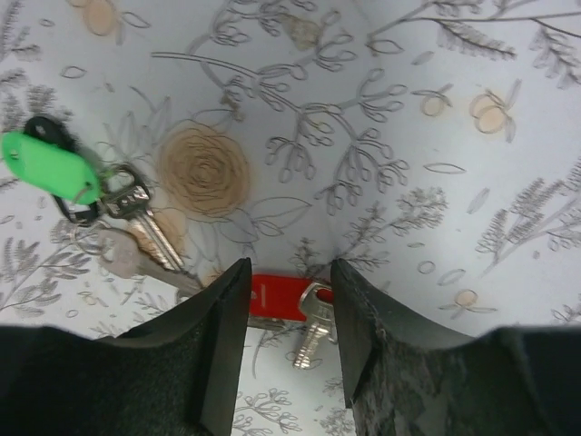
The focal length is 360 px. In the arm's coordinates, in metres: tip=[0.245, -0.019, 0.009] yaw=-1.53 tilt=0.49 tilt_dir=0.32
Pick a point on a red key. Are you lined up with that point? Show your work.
Red key: pixel (277, 295)
Spot straight below the gripper: (293, 260)
Gap right in the picture ≈ -0.008 m
Gap up in the picture ≈ -0.018 m
Picture right, in the arm's axes = (cos(yaw), sin(yaw)) = (cos(-1.53), sin(-1.53)) = (0.041, -0.999)
Picture up, in the arm's axes = (-sin(yaw), cos(yaw)) = (0.999, 0.041)
Move = gap right × picture right + gap up × picture up = -0.008 × (0.041, -0.999) + (-0.018) × (0.999, 0.041) = (-0.018, 0.007) m
Goal = tip + move = (0.245, -0.019) + (-0.018, 0.007) = (0.227, -0.012) m
Length of the move = √((-0.018)² + 0.007²) = 0.019 m
Lined up (within 0.02 m)? 0.019 < 0.02, so yes
